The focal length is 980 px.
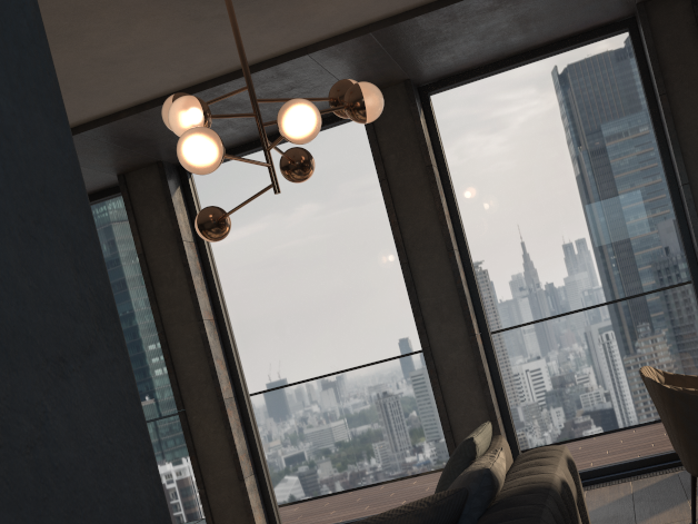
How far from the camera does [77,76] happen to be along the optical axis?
17.7 ft

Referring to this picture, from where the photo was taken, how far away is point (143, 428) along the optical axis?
0.75 metres

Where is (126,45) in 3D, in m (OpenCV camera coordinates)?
(-1.13, -1.09, 5.15)

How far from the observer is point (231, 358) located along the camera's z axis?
7.41 m

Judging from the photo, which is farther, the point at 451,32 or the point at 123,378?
the point at 451,32

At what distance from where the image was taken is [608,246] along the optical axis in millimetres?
6776

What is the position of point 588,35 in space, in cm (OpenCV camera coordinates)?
(162, -152, 683)

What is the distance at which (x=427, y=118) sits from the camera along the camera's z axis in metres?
7.10

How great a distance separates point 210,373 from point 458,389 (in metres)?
1.84

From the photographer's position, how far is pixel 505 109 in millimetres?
7001

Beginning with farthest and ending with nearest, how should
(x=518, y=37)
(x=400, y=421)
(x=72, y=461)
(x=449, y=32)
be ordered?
(x=400, y=421) > (x=518, y=37) > (x=449, y=32) > (x=72, y=461)

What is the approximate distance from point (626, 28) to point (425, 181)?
66.2 inches

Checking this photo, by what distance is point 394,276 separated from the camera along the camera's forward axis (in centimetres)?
716

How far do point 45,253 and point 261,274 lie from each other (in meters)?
6.74

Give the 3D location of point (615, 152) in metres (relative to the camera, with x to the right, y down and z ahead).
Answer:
(1.82, -0.74, 6.79)

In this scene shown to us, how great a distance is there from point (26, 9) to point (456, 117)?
21.1 feet

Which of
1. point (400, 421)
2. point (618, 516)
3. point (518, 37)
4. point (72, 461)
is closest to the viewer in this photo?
point (72, 461)

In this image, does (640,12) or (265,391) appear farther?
(265,391)

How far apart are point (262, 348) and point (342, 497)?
1.27 m

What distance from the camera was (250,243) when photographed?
7.45 metres

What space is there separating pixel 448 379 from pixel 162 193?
252 cm

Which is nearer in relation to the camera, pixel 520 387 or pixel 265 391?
pixel 520 387

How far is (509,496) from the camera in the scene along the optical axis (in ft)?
11.5
